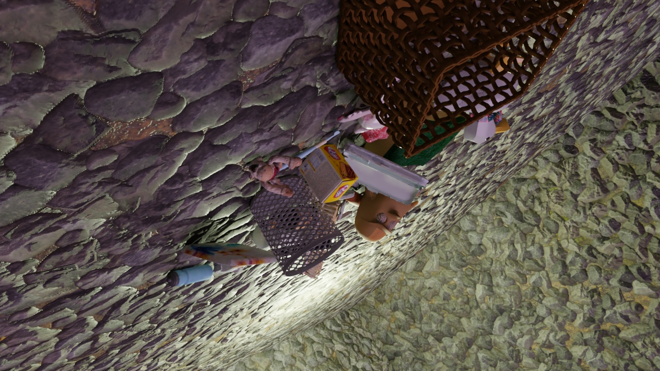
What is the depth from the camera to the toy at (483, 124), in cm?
109.5
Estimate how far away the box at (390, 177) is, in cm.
112.8
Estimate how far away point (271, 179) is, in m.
0.905
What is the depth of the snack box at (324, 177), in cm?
105.4
